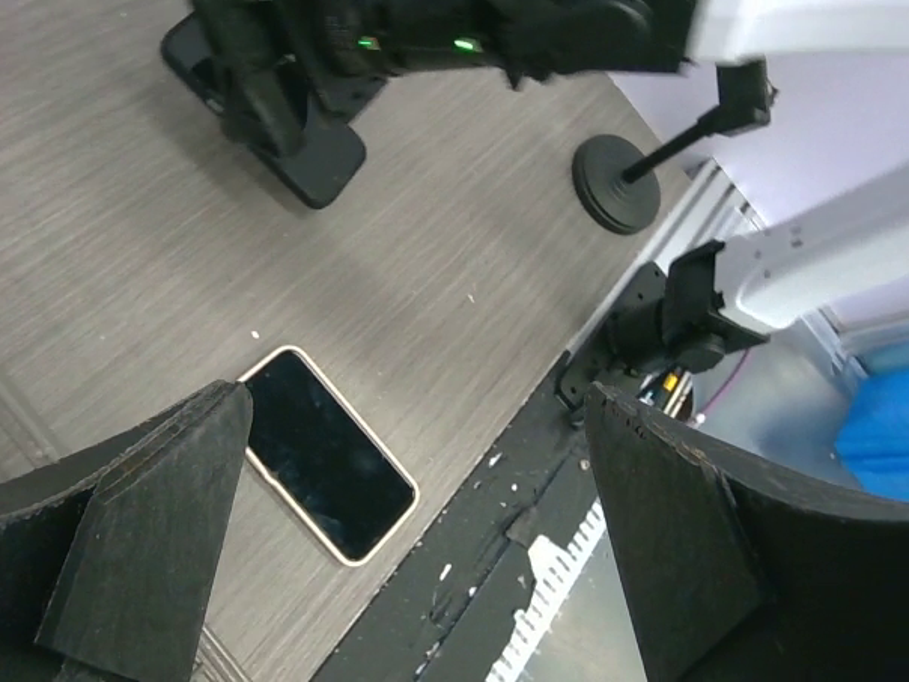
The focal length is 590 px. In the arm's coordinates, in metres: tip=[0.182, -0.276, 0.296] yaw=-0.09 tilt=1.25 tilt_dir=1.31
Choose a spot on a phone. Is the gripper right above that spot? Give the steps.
Phone: pixel (312, 447)
Where the gripper would land: (233, 478)
Gap right in the picture ≈ 0.049 m
Gap up in the picture ≈ 0.022 m
Picture right, in the arm's axes = (cos(yaw), sin(yaw)) = (cos(-0.09), sin(-0.09)) = (0.996, -0.090)
Picture up, in the arm's axes = (-sin(yaw), cos(yaw)) = (0.090, 0.996)
Move = gap right * picture right + gap up * picture up = 0.049 * (0.996, -0.090) + 0.022 * (0.090, 0.996) = (0.051, 0.018) m
Goal = tip + move = (0.182, -0.276) + (0.051, 0.018) = (0.233, -0.258) m
Length of the move = sqrt(0.051^2 + 0.018^2) = 0.054 m
Lined up (within 0.02 m)? 0.054 >= 0.02, so no
